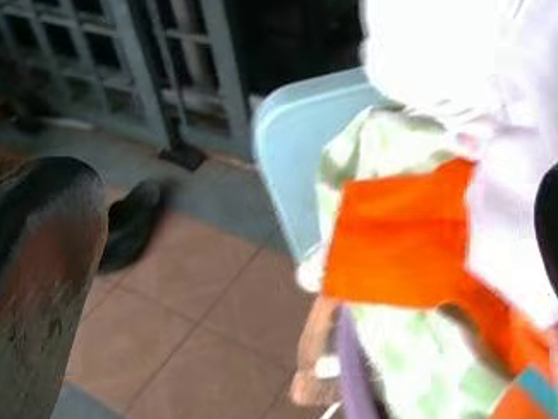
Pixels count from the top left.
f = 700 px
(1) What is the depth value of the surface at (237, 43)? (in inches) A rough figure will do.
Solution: About 43 in from the camera.
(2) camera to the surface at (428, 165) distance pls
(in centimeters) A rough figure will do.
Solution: Around 28 cm.
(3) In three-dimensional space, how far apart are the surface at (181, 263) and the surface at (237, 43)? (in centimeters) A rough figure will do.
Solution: That's roughly 37 cm.
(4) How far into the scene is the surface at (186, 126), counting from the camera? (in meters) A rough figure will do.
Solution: The surface at (186, 126) sits about 1.26 m away.
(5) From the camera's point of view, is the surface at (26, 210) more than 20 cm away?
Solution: no
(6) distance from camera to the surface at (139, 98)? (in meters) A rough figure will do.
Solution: 1.25 m from the camera.
